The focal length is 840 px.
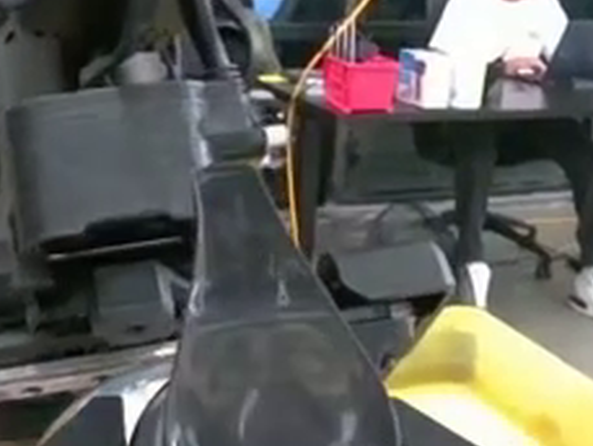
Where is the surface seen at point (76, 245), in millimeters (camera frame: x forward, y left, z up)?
(193, 52, -5)

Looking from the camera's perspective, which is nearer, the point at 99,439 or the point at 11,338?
the point at 99,439

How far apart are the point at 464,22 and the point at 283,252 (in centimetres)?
317.8

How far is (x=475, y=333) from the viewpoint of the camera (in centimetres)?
69.1

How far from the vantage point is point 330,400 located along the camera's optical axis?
0.086m

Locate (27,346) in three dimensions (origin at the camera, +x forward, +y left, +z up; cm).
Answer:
(22.4, 7.5, -3.4)

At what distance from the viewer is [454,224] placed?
3029mm

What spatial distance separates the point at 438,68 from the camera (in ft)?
7.699

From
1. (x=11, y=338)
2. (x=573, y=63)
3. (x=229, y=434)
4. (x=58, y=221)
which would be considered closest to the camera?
(x=229, y=434)

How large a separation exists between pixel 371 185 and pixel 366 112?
4.252 ft

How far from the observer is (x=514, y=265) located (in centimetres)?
342.8

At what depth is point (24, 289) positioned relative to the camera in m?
0.217

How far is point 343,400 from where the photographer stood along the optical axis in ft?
0.283

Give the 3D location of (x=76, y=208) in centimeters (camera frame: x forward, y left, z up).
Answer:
(18.3, 4.9, 0.3)

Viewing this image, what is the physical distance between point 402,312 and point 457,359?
1.574ft

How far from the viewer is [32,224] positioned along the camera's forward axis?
18.4 cm

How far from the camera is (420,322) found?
25.1cm

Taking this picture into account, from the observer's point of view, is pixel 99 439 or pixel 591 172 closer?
pixel 99 439

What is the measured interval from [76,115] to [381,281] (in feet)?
0.322

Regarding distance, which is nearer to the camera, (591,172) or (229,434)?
(229,434)

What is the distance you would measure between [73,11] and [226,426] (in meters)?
0.170

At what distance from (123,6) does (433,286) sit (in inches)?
4.49

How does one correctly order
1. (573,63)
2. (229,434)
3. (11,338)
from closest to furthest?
(229,434), (11,338), (573,63)
